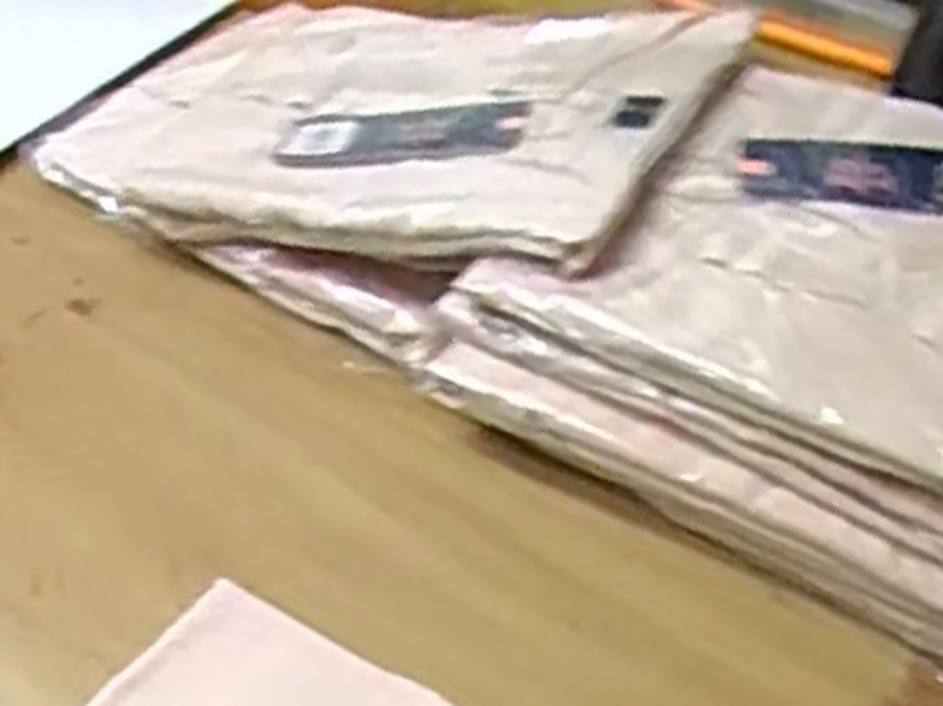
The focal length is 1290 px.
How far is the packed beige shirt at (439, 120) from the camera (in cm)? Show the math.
Edges: (49, 134), (675, 143)
True span ≈ 31.2 cm
Span in the image = sqrt((675 - 49)^2 + (143 - 134)^2) = 626 px
Distance from the camera = focal length * true span / span in the image = 1290 * 31.2 / 626 = 64.3 cm
